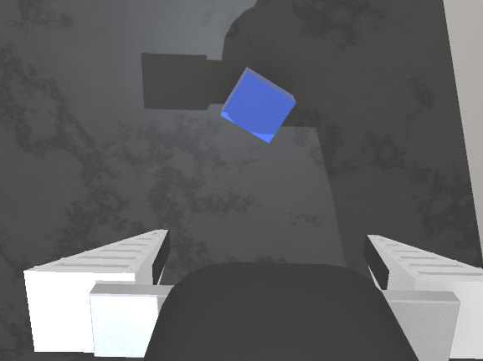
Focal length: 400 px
Before approaching the block, the arm must first move 0.0 centimetres left and 3.1 centimetres up.
Before approaching the spot at pixel (150,72), the arm must first move 10.4 centimetres left and 6.0 centimetres up.
The separation between the fingertips and the spot at pixel (177,156) measures 26.3 centimetres.
The image puts the block at a depth of 36.9 centimetres.
Measured from the camera, the spot at pixel (150,72) is 38.3 centimetres away.
Straight-line range from the fingertips to the spot at pixel (289,222): 28.3 centimetres.
